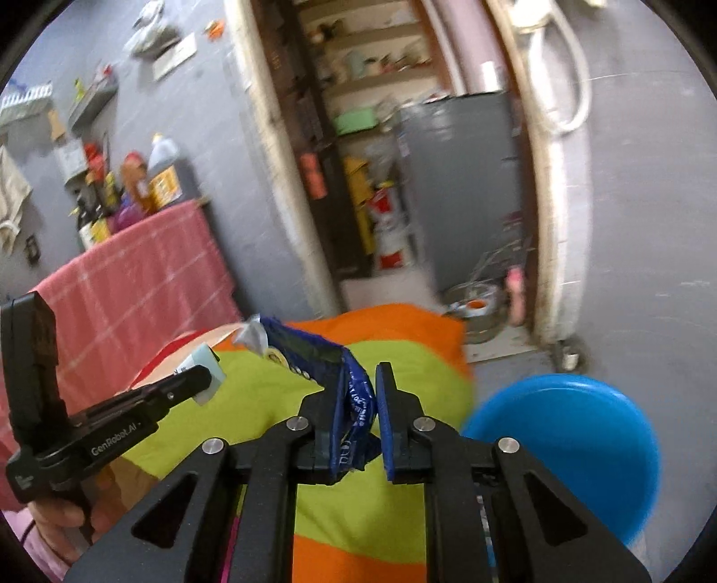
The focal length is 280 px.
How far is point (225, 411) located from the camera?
268 mm

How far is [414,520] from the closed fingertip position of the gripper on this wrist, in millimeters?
121

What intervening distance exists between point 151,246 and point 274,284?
39.1 cm

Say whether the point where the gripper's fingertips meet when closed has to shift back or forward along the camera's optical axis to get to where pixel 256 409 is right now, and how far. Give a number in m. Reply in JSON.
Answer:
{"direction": "forward", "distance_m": 0.133}

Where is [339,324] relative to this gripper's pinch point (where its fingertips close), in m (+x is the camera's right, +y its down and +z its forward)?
(-0.022, -0.004, 0.229)

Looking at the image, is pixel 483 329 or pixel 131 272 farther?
pixel 483 329

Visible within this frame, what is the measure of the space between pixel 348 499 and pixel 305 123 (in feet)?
5.093

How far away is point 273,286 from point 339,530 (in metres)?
0.734

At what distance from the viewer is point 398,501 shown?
5.73 inches

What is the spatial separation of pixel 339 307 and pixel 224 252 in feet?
1.323

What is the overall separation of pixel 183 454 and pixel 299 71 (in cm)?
164.7

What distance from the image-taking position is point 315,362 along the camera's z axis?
12.9 cm

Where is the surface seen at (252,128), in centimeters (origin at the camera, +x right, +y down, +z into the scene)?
(-26.5, -43.8, 57.5)

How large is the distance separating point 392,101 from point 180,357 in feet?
6.023

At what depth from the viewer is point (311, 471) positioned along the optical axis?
0.212 feet

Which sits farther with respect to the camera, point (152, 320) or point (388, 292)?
point (388, 292)

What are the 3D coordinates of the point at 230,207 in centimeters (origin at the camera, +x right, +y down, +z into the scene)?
(-35.2, -25.6, 68.5)

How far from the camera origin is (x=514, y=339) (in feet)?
2.913

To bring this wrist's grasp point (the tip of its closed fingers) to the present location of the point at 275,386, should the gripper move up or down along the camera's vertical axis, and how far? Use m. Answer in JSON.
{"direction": "down", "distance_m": 0.060}

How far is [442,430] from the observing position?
0.074 meters

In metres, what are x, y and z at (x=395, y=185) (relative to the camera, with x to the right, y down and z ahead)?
(0.231, -0.666, 1.514)

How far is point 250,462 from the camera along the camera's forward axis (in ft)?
0.208

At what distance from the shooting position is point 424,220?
101.3 cm

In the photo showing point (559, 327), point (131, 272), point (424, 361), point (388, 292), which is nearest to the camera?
point (424, 361)

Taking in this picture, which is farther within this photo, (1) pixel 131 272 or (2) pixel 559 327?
(2) pixel 559 327

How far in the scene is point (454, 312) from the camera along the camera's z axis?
96.1 centimetres

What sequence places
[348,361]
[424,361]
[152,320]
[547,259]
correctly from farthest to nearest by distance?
[547,259] → [152,320] → [424,361] → [348,361]
